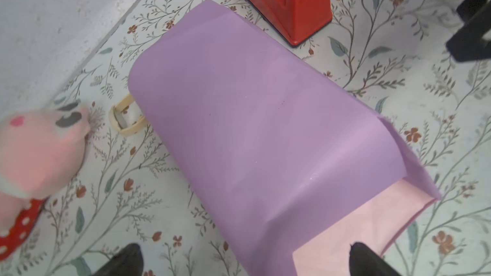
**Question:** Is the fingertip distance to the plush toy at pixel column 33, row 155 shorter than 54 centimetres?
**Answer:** Yep

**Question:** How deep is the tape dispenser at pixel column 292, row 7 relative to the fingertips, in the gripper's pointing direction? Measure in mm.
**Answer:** 203 millimetres

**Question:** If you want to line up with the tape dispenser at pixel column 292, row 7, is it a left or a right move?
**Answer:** Right

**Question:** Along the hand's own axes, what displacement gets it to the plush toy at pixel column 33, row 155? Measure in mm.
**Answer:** 232 millimetres left / 40 millimetres down / 143 millimetres forward

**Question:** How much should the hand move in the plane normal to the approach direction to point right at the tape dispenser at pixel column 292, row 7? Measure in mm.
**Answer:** 50 millimetres right / 95 millimetres up

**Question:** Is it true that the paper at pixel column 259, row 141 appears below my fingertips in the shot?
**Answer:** Nope

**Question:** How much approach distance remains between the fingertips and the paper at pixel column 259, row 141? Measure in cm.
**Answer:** 8.2 centimetres

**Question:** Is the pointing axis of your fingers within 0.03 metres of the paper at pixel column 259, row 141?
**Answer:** Yep

